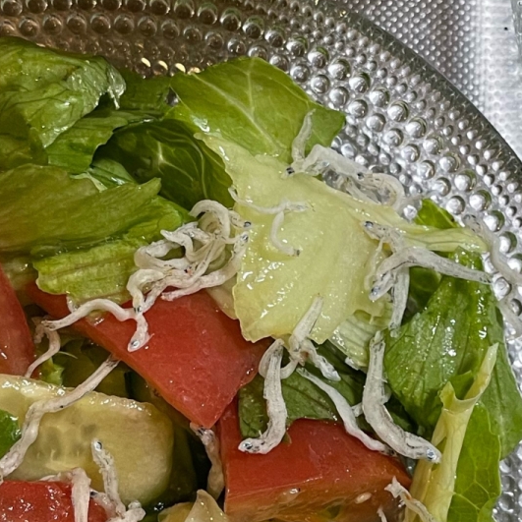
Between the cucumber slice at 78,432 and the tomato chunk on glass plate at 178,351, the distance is 2.2 centimetres.
